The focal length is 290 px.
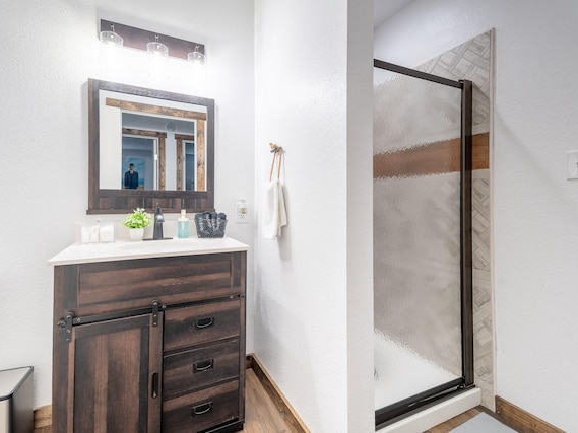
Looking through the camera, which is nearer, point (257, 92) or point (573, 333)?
point (573, 333)

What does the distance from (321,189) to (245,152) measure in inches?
35.4

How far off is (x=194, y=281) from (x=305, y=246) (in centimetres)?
53

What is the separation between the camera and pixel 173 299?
1270mm

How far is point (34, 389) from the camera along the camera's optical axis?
1.45 m

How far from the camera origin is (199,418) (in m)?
1.32

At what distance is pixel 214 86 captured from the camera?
1.85 m

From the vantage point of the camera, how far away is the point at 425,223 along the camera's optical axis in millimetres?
1550

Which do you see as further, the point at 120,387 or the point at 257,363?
the point at 257,363

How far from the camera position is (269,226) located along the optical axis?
5.08ft

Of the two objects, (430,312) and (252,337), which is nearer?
(430,312)

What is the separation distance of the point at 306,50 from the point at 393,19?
51.7 inches

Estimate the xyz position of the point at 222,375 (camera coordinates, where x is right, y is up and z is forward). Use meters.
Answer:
(-0.31, -0.76, 1.37)

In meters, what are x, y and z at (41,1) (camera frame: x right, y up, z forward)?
(-1.27, 1.11, 1.47)

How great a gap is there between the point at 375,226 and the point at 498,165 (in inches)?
29.9

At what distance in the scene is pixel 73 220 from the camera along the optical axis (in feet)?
5.04

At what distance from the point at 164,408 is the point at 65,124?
149 centimetres

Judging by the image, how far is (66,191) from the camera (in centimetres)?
152

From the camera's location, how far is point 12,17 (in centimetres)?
142

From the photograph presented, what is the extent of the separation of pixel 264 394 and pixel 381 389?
695mm

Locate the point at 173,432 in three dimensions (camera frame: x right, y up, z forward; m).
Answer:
(-0.51, -0.96, 1.27)
